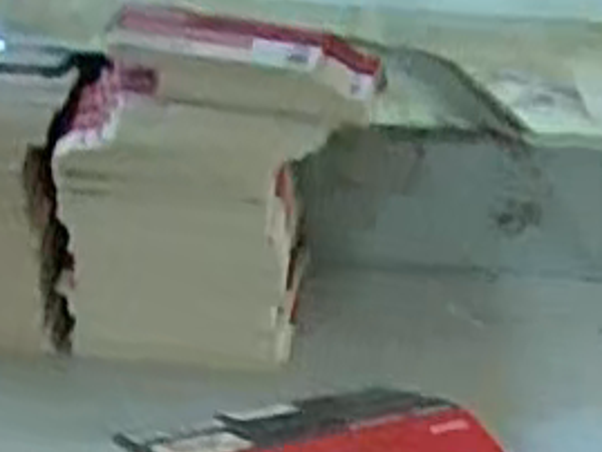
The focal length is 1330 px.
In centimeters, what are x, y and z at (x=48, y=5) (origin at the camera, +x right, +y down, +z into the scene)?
(-23.3, -20.3, 125.1)

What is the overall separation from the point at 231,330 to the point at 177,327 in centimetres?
2.6

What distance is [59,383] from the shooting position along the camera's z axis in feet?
2.12

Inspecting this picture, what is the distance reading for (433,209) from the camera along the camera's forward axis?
2.476 feet

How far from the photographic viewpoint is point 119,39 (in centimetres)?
65.1

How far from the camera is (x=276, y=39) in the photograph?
647mm

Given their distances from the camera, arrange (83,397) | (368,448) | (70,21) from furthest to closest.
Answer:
1. (70,21)
2. (83,397)
3. (368,448)

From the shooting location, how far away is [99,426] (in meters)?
0.59

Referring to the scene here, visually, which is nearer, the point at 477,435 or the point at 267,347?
the point at 477,435

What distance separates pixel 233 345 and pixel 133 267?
63 millimetres

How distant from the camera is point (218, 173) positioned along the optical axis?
64.7 cm

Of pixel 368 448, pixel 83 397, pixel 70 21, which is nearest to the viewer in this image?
pixel 368 448

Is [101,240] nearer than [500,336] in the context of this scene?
Yes

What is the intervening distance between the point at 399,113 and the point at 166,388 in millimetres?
275

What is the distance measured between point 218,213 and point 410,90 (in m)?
0.19

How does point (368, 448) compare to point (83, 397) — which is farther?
point (83, 397)

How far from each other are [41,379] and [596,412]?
27.2 cm

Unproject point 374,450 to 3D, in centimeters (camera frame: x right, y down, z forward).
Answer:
(2.2, 6.9, 40.2)

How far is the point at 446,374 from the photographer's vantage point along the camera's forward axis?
0.73 metres

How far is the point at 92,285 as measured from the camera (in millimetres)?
654

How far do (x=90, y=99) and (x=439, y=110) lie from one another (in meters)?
0.24

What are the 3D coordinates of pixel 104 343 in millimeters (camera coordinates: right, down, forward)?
(-97, 58, 658)

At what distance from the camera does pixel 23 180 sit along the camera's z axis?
2.129 feet
